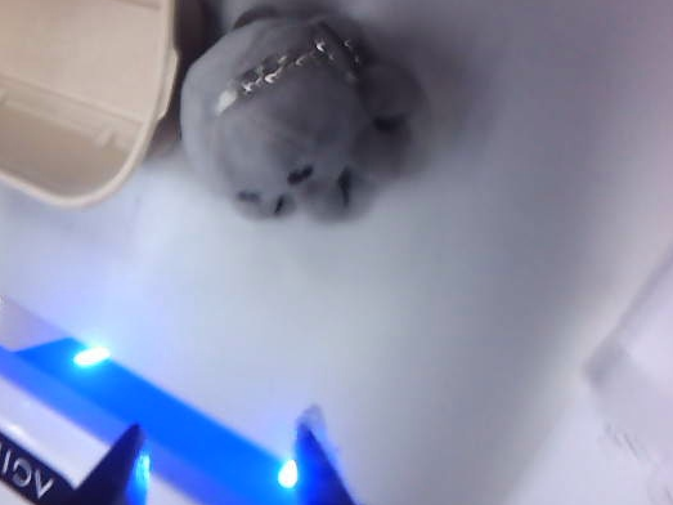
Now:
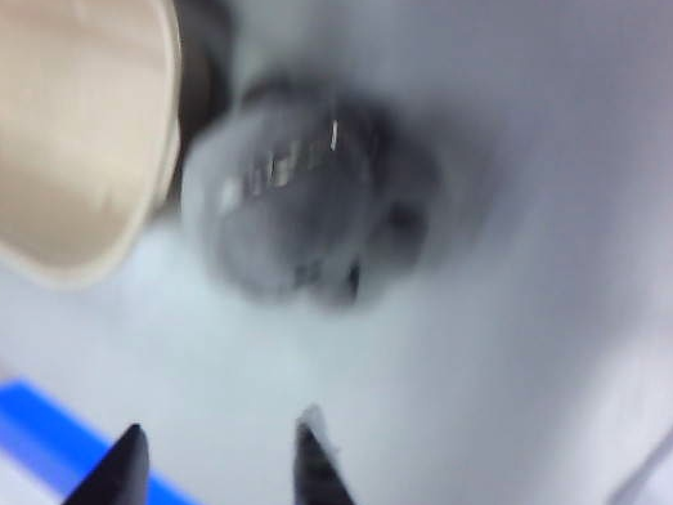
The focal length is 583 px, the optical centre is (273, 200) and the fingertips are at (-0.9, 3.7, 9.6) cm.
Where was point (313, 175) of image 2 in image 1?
[300, 80]
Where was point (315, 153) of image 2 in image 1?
[302, 59]
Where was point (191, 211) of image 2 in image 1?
[190, 125]
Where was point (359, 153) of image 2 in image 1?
[343, 65]
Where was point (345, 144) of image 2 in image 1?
[330, 53]
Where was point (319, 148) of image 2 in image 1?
[305, 55]
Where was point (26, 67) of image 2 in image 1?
[28, 22]
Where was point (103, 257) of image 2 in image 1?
[109, 182]
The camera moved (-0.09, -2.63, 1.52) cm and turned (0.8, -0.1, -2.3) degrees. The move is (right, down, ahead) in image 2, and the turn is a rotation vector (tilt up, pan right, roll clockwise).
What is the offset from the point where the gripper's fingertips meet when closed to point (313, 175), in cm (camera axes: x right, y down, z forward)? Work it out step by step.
Same point in image 1: (300, 80)
Lens distortion: small
With the camera's turn undone = (300, 80) rotated by (-0.8, 0.1, 2.3) degrees = (306, 90)
Disparity in y = 90 - 175 = -85 px
Pixels from centre = 90 - 200 = -110 px
Depth = (focal length * move down - pixels from centre * move ahead) / disparity = (583 * (-2.63) - (-110) * 1.52) / (-85) = (-1533.29 - (-167.2)) / (-85) = -1366.09 / (-85) = 16.1 cm
Right of the camera = (x - centre x) * depth / focal length = (313 - 273) * 16.1 / 583 = 1.1 cm
Down from the camera = (y - centre y) * depth / focal length = (175 - 200) * 16.1 / 583 = -0.7 cm
Offset = (right, down, depth) - fingertips = (1.1, -0.7, 16.1) - (-0.9, 3.7, 9.6) = (2.0, -4.4, 6.5) cm
Between the fingers? no
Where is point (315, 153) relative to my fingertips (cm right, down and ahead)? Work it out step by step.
Same point in image 1: (302, 59)
Lens distortion: small
With the camera's turn undone = (302, 59) rotated by (-0.8, 0.1, 2.3) degrees = (308, 69)
Disparity in y = 69 - 153 = -84 px
Pixels from centre = 69 - 200 = -131 px
Depth = (focal length * move down - pixels from centre * move ahead) / disparity = (583 * (-2.63) - (-131) * 1.52) / (-84) = (-1533.29 - (-199.12)) / (-84) = -1334.17 / (-84) = 15.9 cm
Right of the camera = (x - centre x) * depth / focal length = (315 - 273) * 15.9 / 583 = 1.1 cm
Down from the camera = (y - centre y) * depth / focal length = (153 - 200) * 15.9 / 583 = -1.3 cm
Offset = (right, down, depth) - fingertips = (1.1, -1.3, 15.9) - (-0.9, 3.7, 9.6) = (2.0, -5.0, 6.3) cm
Between the fingers? no
